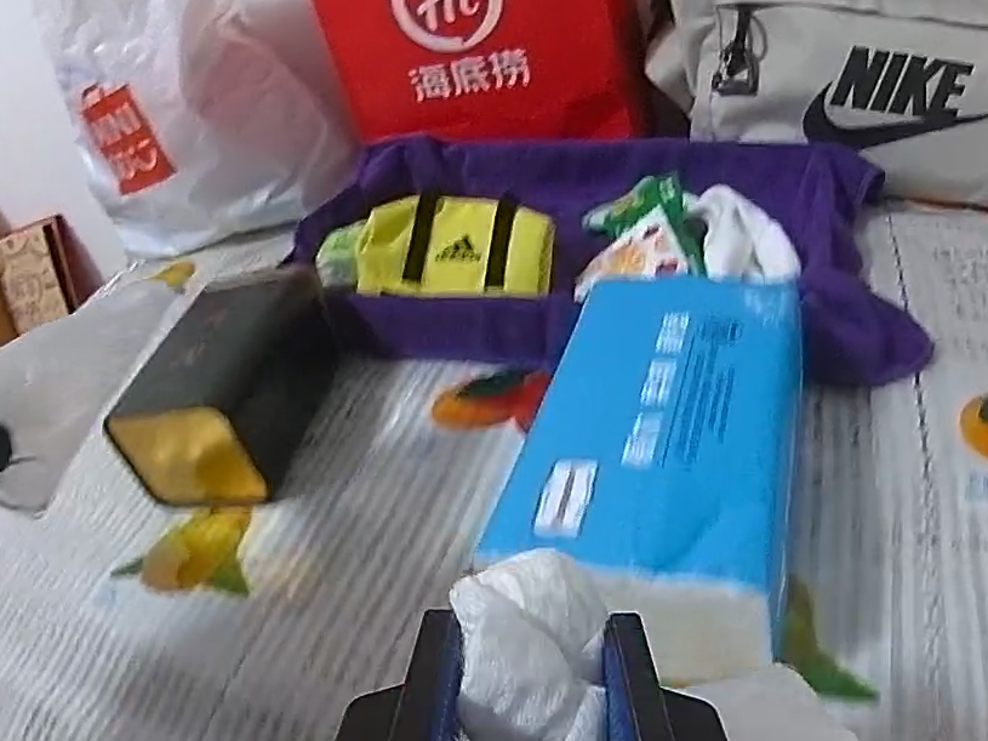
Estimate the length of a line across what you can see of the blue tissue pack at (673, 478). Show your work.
Real size ≈ 8.6 cm
Edges: (514, 466), (789, 488)
Size in the image = sqrt((789 - 514)^2 + (488 - 466)^2) = 276 px
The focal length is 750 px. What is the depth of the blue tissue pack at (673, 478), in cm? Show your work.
Distance = focal length * real size / size in the image = 750 * 8.6 / 276 = 23.4 cm
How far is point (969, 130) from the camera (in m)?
0.380
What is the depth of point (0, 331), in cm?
89.6
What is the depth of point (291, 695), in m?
0.254
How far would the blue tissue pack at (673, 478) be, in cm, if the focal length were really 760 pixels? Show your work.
Distance = focal length * real size / size in the image = 760 * 8.6 / 276 = 23.7 cm
